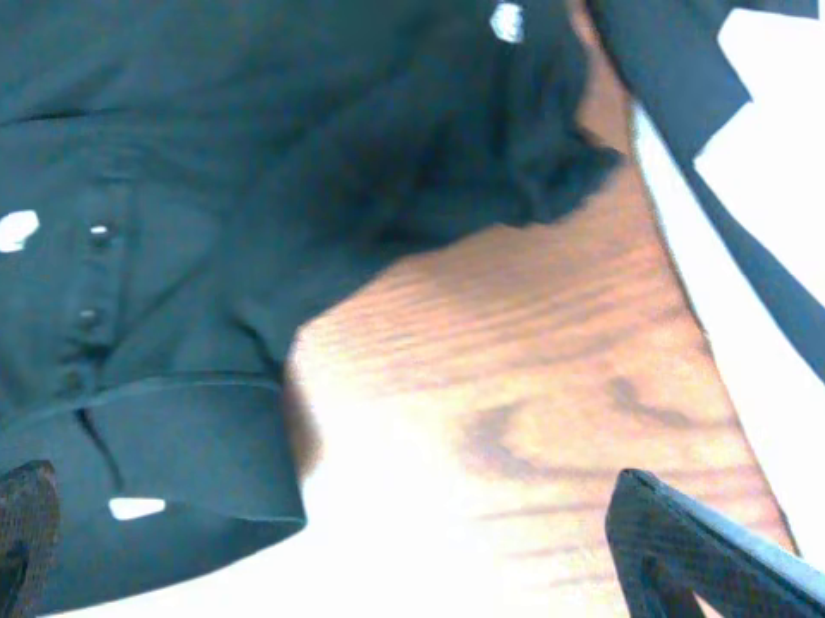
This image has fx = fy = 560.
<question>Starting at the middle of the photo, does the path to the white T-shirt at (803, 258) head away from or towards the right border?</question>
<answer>towards</answer>
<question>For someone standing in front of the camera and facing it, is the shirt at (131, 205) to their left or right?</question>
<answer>right</answer>
